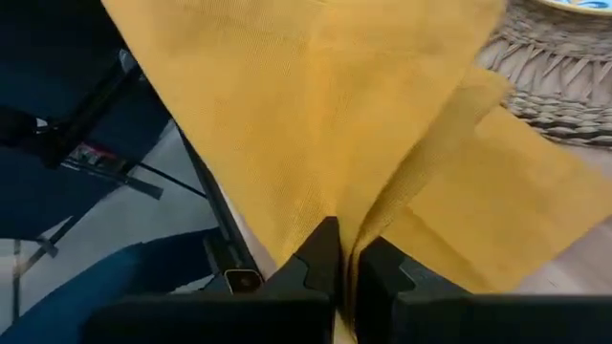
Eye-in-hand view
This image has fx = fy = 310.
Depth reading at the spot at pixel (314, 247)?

0.078 m

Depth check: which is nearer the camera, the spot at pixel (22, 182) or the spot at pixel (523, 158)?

the spot at pixel (523, 158)

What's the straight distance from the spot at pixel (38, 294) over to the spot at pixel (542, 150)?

2.351 m

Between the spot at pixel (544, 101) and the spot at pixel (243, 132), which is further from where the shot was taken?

the spot at pixel (544, 101)

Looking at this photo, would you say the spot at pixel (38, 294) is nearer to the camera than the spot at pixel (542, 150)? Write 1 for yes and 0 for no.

0

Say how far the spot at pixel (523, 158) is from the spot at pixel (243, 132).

0.202 m

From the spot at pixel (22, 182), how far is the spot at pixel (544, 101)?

1.928 m

